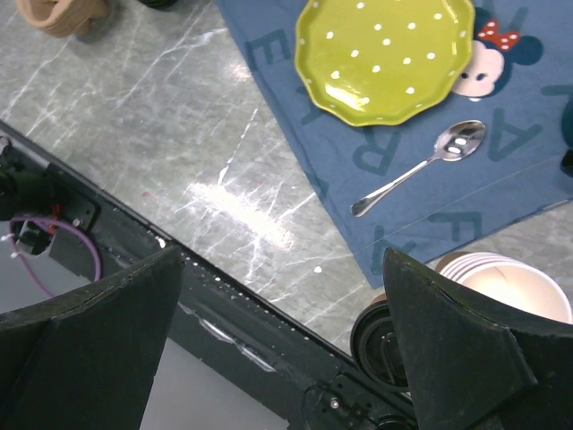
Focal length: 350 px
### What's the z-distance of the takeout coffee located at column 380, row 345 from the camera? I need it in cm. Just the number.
33

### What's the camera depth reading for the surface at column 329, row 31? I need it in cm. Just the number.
42

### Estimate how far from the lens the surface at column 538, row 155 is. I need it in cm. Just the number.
38

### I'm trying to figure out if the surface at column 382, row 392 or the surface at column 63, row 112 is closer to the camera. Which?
surface at column 382, row 392

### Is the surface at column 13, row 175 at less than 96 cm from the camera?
yep

